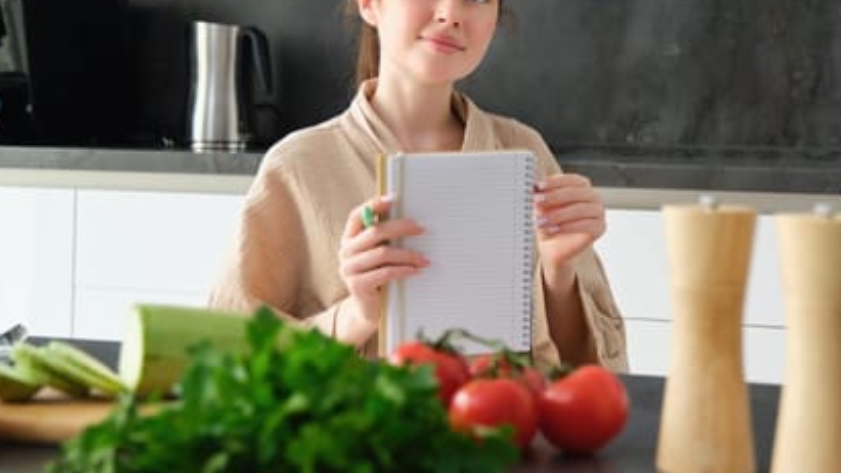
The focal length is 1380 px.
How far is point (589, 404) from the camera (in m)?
0.968
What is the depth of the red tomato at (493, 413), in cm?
91.7
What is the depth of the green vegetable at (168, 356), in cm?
100.6
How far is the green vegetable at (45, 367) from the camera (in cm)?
106.5
